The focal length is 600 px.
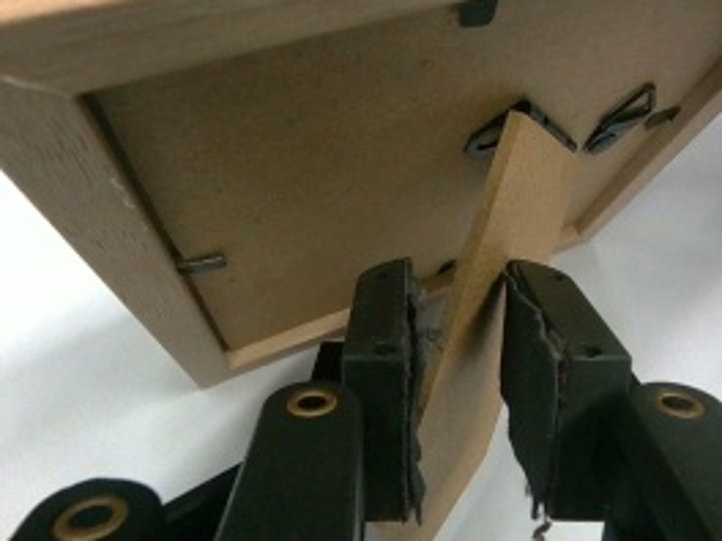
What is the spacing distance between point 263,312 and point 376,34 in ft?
0.249

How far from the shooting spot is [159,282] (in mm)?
101

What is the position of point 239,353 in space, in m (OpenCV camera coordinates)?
(-0.030, 0.021, 0.149)

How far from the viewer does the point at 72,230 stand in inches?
3.14

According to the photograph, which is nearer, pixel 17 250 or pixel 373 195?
pixel 373 195

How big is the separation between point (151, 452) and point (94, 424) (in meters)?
0.017

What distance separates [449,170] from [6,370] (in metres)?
0.125

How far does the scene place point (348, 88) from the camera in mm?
84

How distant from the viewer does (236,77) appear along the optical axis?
7.5 cm

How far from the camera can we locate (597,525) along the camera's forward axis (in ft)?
0.435

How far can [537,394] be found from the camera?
0.070m

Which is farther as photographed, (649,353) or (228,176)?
(649,353)

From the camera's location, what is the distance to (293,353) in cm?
15.8

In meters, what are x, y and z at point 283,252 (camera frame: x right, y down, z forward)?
(-0.015, -0.003, 0.116)

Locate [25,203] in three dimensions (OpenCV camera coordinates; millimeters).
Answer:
(-101, -20, 189)

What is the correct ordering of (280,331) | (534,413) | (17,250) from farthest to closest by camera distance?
(17,250)
(280,331)
(534,413)

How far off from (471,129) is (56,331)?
0.126 m

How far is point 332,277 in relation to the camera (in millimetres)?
136

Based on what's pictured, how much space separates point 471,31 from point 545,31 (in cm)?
1.4

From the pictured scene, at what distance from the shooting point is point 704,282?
0.169 m

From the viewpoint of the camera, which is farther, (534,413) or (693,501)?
(534,413)

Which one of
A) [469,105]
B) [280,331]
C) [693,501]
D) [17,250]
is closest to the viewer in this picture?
[693,501]

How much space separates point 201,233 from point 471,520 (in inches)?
3.53
